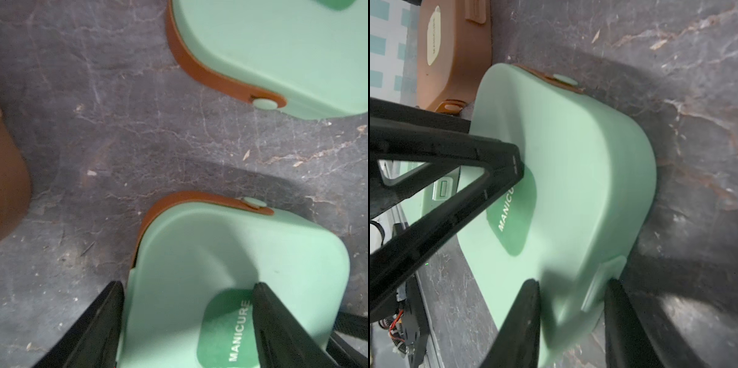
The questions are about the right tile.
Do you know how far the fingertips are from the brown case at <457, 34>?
I estimate 179 millimeters.
